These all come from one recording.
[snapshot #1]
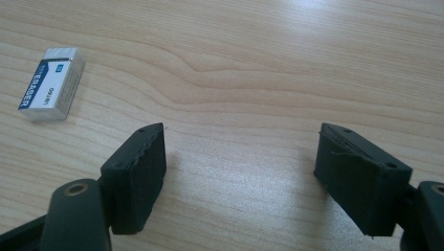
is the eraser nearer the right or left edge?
left
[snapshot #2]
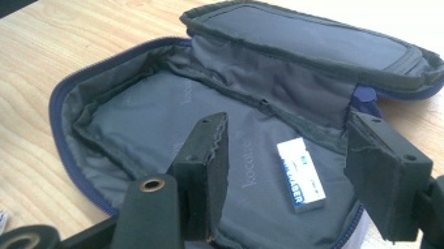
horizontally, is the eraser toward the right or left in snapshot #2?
right
